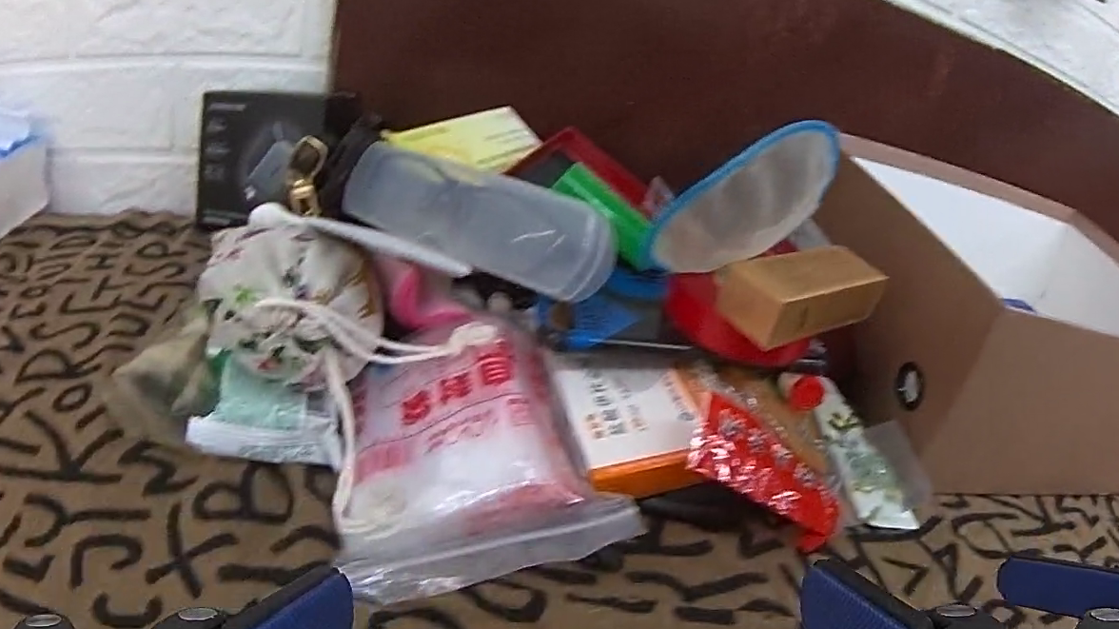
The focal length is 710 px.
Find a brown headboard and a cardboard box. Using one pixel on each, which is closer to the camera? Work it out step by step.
Brown headboard: at (670, 44), depth ≈ 45.1 cm
Cardboard box: at (786, 298), depth ≈ 26.7 cm
Compare the depths: 26.7 < 45.1
Closer: cardboard box
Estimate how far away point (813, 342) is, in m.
0.330
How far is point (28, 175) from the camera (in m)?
0.400
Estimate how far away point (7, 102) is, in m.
0.389
